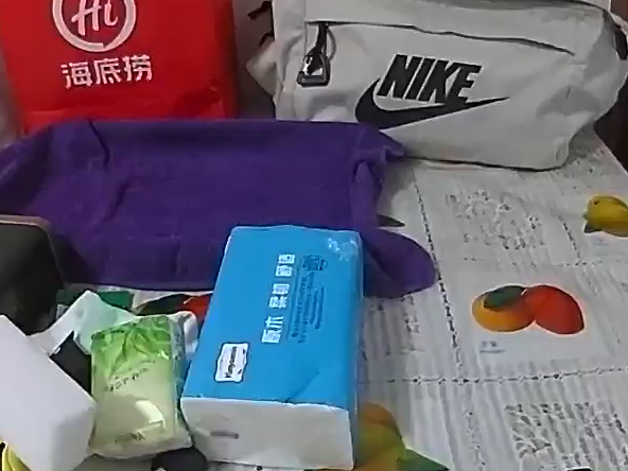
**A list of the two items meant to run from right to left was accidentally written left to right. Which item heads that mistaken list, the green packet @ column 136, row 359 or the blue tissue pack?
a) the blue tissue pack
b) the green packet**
b

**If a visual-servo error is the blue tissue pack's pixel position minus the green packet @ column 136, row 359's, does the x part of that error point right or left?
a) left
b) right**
b

